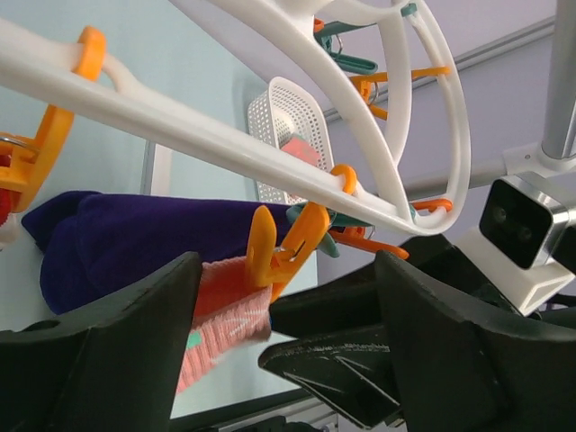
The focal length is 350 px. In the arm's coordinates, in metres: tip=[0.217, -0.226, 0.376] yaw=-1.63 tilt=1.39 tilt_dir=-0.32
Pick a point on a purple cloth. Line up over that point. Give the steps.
Purple cloth: at (103, 242)
Spot straight below the gripper: (264, 261)
Offset right in the picture: about 0.017 m (measured parallel to the ground, though from here the point appears left of the landing spot)
Offset up in the picture: about 0.045 m
Picture right, in the arm's axes = (cos(yaw), sin(yaw)) = (cos(-1.63), sin(-1.63)) = (-0.059, -0.998)
Picture up, in the arm's axes = (-sin(yaw), cos(yaw)) = (0.998, -0.059)
Move = offset right * picture right + offset up * picture up = 0.017 * (-0.059, -0.998) + 0.045 * (0.998, -0.059) = (0.044, -0.020) m
Goal = tip + move = (0.217, -0.226) + (0.044, -0.020) = (0.261, -0.246) m
Length of the move = sqrt(0.044^2 + (-0.020)^2) = 0.048 m
Lined up before the move (within 0.02 m)? 0.048 >= 0.02, so no
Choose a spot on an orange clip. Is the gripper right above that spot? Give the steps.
Orange clip: at (29, 168)
Spot straight below the gripper: (264, 261)
Offset right in the picture: about -0.090 m
Offset up in the picture: about 0.009 m
Picture right, in the arm's axes = (cos(yaw), sin(yaw)) = (cos(-1.63), sin(-1.63)) = (-0.059, -0.998)
Picture up, in the arm's axes = (-sin(yaw), cos(yaw)) = (0.998, -0.059)
Move = offset right * picture right + offset up * picture up = -0.090 * (-0.059, -0.998) + 0.009 * (0.998, -0.059) = (0.014, 0.089) m
Goal = tip + move = (0.217, -0.226) + (0.014, 0.089) = (0.231, -0.137) m
Length of the move = sqrt(0.014^2 + 0.089^2) = 0.090 m
Lined up (within 0.02 m)? 0.090 >= 0.02, so no
